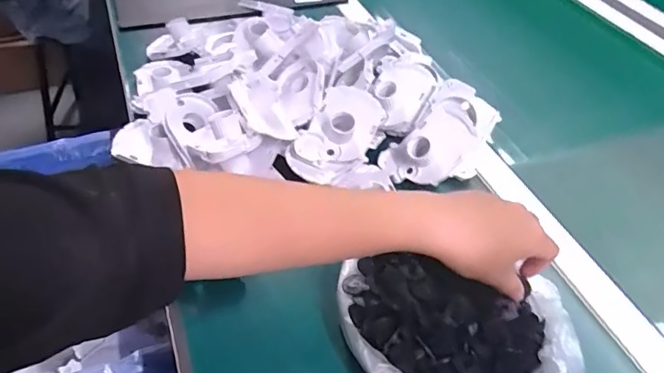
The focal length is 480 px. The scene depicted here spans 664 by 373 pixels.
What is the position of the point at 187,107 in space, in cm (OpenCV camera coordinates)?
(-15.6, -8.5, 51.3)

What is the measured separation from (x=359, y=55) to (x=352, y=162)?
153 millimetres

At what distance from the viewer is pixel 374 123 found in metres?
0.505

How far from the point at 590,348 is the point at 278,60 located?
412 millimetres

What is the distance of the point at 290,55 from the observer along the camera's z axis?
0.555 m

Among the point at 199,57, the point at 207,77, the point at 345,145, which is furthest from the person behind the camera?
the point at 199,57

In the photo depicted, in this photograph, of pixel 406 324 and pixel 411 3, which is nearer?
pixel 406 324

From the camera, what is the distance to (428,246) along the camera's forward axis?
0.316 meters

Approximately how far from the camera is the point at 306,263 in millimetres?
332

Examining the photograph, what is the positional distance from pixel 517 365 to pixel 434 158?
0.725ft

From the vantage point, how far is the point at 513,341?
36.6cm

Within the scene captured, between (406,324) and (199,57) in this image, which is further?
(199,57)

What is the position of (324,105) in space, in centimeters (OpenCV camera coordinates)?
(-0.7, -8.4, 49.7)

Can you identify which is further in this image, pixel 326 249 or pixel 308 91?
pixel 308 91

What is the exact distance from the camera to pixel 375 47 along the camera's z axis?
57.7cm

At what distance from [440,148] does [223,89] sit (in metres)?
0.247

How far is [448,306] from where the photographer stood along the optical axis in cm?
36.8

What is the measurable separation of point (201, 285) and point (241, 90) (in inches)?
8.01

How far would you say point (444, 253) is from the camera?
320 mm

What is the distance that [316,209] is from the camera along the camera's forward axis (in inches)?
12.23

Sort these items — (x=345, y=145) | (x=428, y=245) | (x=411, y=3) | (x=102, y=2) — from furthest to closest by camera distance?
1. (x=411, y=3)
2. (x=102, y=2)
3. (x=345, y=145)
4. (x=428, y=245)

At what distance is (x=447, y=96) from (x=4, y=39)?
1.610m

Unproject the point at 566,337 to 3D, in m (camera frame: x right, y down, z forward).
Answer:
(0.187, 0.120, 0.381)
